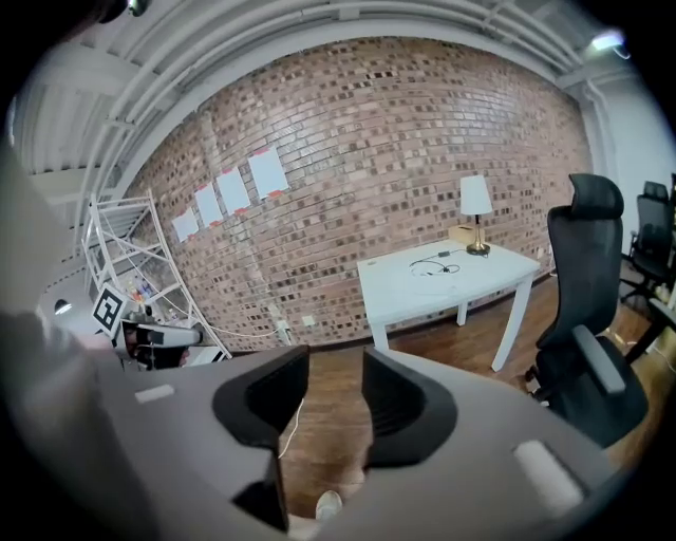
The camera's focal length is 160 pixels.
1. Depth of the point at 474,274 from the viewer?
about 522 millimetres
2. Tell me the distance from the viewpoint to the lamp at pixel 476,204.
about 560 millimetres
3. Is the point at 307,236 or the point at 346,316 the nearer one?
the point at 307,236
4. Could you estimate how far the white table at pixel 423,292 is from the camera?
about 545 millimetres
